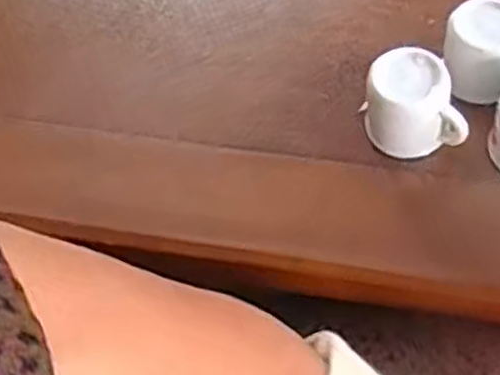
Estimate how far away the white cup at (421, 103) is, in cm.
47.1
